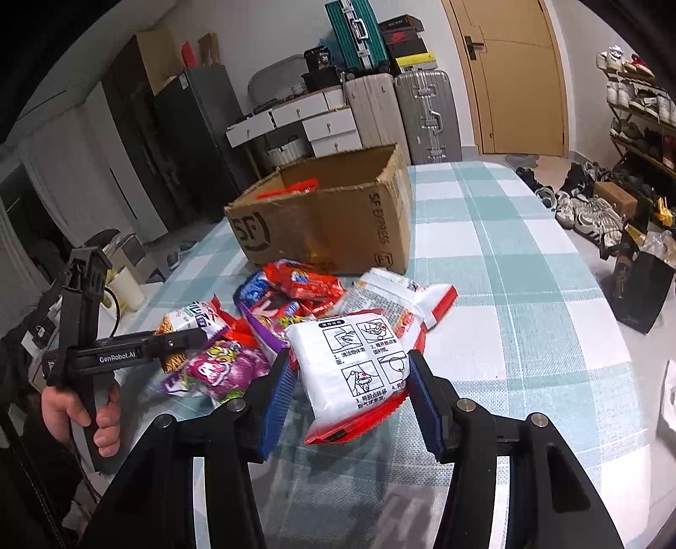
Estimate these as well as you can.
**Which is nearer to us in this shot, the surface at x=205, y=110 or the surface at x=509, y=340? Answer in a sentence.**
The surface at x=509, y=340 is closest.

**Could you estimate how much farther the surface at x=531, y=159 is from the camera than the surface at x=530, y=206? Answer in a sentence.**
It's 1221 millimetres deeper.

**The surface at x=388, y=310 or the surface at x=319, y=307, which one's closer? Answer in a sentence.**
The surface at x=388, y=310 is closer.

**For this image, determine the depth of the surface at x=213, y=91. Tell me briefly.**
About 1411 millimetres from the camera.

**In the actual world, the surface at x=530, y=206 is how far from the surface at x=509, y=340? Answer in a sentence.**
My estimate is 244 millimetres.

